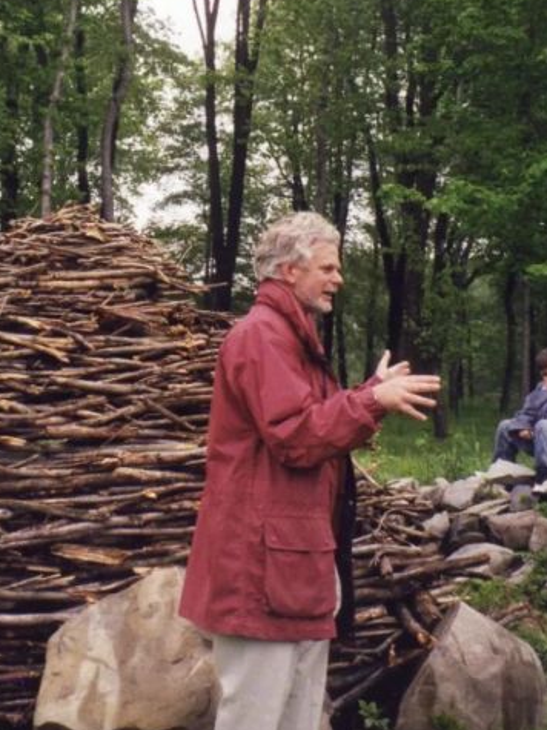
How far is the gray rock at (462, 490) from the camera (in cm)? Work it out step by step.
Edges: (439, 498), (484, 484)
Actual span ≈ 39.8 cm
Span in pixels = sqrt((484 - 439)^2 + (498 - 484)^2) = 47 px
Focal length ≈ 1100 px
Depth = focal length * actual span / span in pixels = 1100 * 39.8 / 47 = 931.5 cm
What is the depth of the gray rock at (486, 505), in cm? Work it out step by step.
Edges: (464, 513), (504, 490)
Actual span ≈ 36.9 cm
Span in pixels = sqrt((504 - 464)^2 + (513 - 490)^2) = 46 px
Depth = focal length * actual span / span in pixels = 1100 * 36.9 / 46 = 882.4 cm
